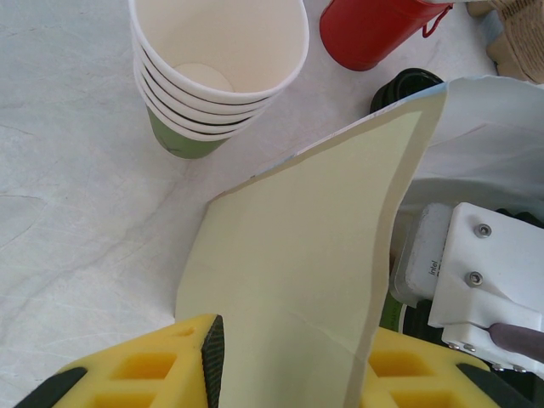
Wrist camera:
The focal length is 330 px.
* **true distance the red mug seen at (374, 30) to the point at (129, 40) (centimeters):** 24.0
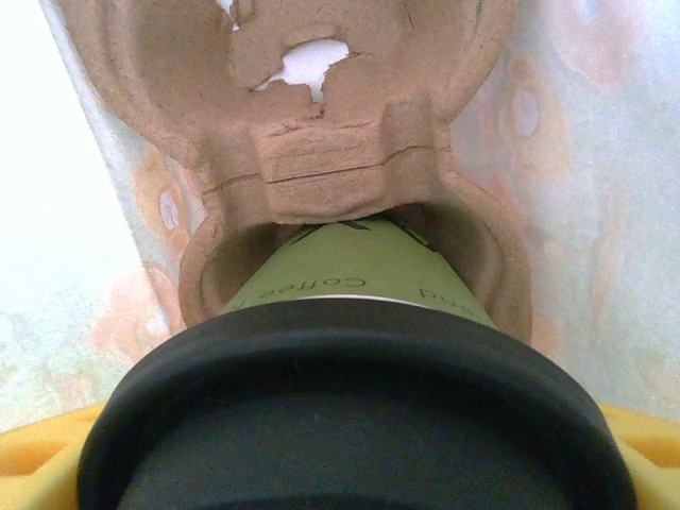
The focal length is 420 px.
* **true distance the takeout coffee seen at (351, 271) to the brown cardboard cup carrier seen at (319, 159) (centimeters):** 4.6
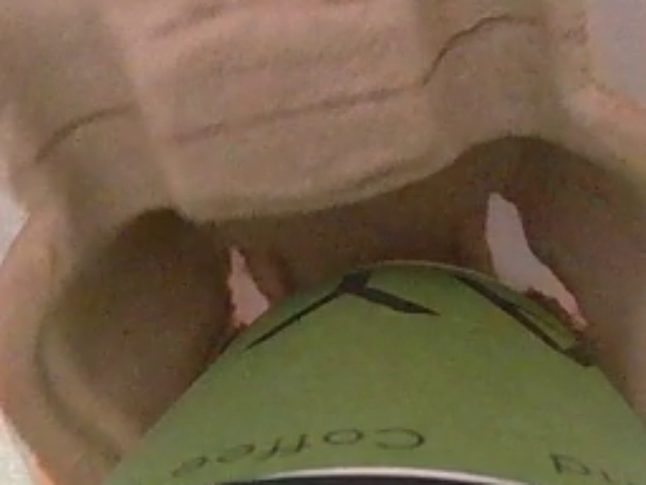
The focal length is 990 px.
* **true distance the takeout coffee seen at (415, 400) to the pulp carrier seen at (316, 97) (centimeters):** 4.3
